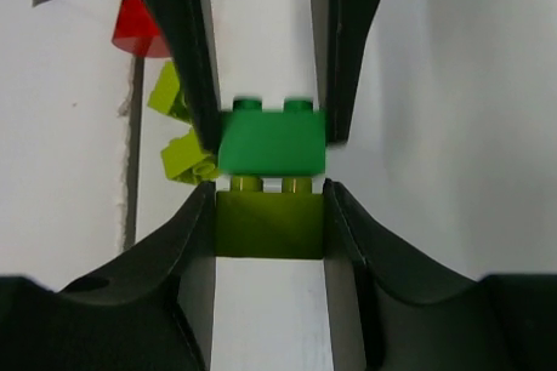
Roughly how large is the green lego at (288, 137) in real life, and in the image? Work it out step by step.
True size ≈ 3.0 cm
Endpoints: (224, 136), (326, 138)
Size in pixels = √((326 - 224)² + (138 - 136)²) = 102 px
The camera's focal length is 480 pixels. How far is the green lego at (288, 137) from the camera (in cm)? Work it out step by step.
Distance = focal length × true size / size in pixels = 480 × 3.0 / 102 = 14.1 cm
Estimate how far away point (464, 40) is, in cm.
23.6
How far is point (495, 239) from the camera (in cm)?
20.9
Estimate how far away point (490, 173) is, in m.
0.216
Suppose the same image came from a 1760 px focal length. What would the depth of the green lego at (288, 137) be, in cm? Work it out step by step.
Distance = focal length × true size / size in pixels = 1760 × 3.0 / 102 = 51.8 cm
